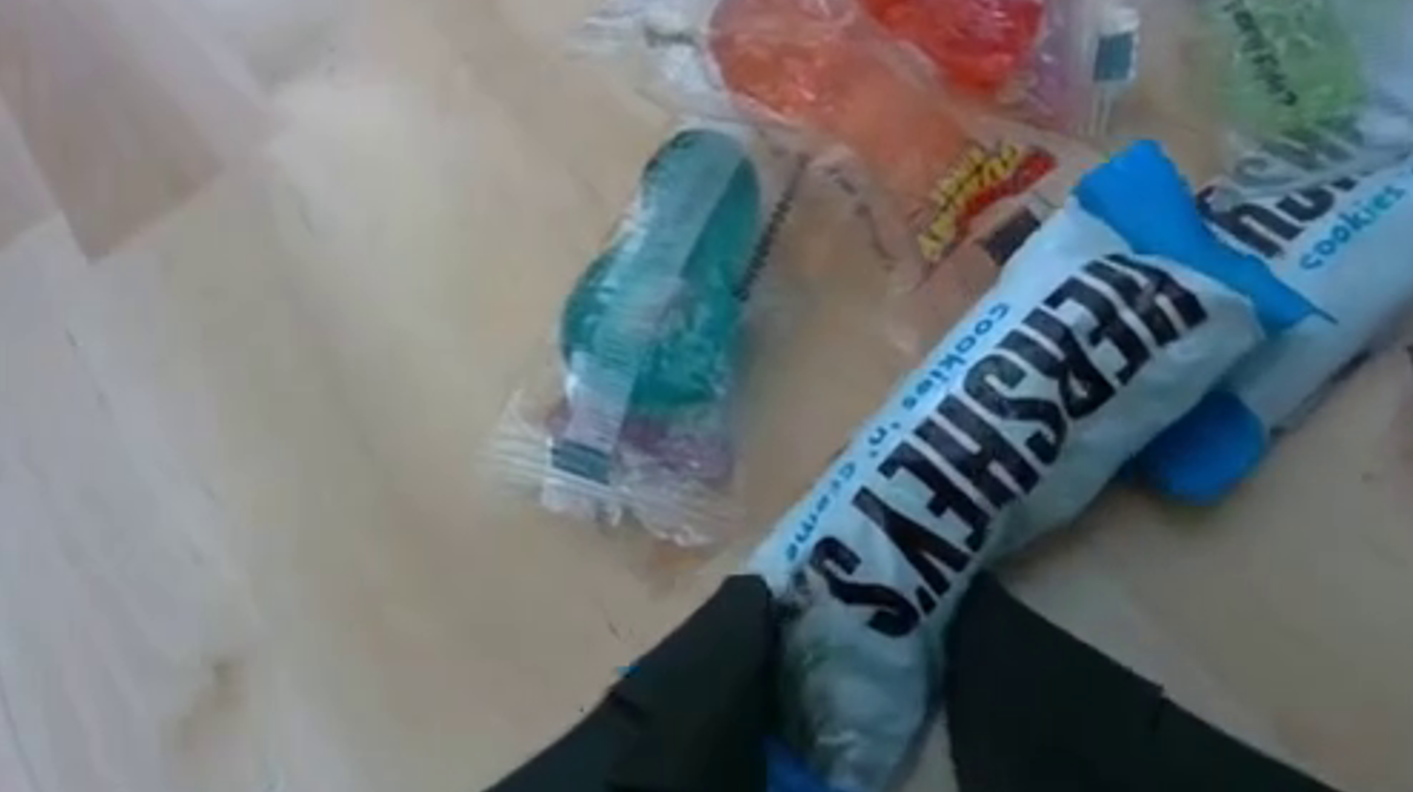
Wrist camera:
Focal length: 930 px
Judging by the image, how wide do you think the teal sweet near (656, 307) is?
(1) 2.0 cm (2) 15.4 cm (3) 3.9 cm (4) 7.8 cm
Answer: 1
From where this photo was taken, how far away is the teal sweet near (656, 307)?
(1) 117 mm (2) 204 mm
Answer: 1
